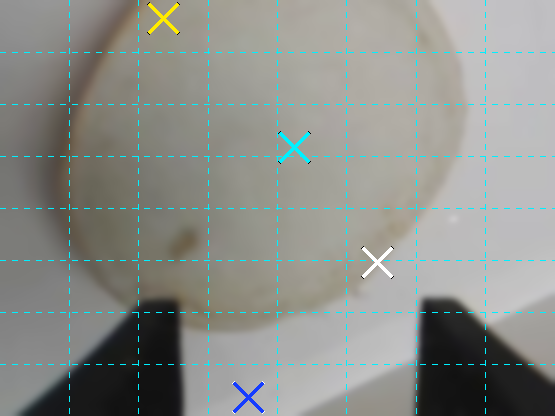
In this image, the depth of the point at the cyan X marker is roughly 0.167 metres.
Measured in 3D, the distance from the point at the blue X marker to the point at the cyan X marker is 0.086 metres.
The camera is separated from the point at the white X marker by 0.196 metres.
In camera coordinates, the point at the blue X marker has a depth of 0.220 metres.
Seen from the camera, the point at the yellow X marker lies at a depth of 0.147 metres.
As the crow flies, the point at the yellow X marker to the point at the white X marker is 0.084 metres.
